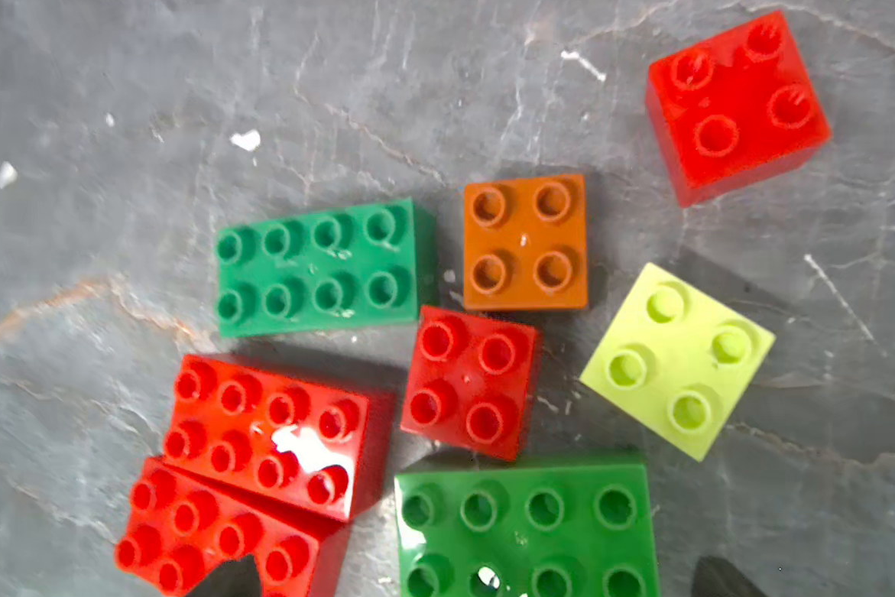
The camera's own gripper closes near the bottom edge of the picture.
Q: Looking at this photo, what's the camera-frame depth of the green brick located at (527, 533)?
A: 12.4 cm.
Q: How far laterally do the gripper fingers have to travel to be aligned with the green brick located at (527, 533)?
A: Right 1.1 cm.
